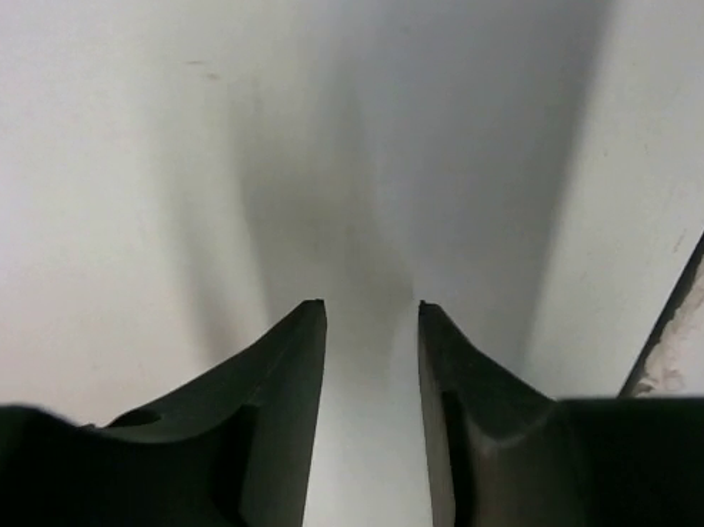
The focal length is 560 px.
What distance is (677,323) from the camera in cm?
16.4

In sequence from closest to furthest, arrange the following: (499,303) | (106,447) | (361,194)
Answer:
(106,447) → (361,194) → (499,303)

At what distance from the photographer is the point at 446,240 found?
0.488ft

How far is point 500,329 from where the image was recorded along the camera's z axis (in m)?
0.172

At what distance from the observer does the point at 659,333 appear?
0.171 metres

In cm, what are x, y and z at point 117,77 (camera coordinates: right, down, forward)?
(-5.0, -4.0, 12.1)

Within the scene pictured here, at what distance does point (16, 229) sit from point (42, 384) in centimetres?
7.0

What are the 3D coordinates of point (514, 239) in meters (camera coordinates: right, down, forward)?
(0.044, -0.007, 0.147)

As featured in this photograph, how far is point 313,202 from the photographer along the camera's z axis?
0.142 metres

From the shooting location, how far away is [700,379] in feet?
0.584

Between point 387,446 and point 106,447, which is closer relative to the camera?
point 106,447

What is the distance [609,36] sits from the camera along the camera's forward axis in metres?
0.110

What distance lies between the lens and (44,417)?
36mm

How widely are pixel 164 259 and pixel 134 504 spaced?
0.116 metres

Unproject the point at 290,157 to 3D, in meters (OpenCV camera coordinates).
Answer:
(-0.014, -0.025, 0.133)

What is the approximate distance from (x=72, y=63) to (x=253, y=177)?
0.146 ft

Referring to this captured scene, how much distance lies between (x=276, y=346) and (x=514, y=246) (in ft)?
0.241

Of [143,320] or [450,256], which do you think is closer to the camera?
[450,256]

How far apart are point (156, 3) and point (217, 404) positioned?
79 millimetres

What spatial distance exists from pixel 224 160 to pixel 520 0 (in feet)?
0.244

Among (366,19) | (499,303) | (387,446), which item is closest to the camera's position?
(366,19)

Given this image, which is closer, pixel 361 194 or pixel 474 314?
pixel 361 194

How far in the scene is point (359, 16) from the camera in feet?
0.361
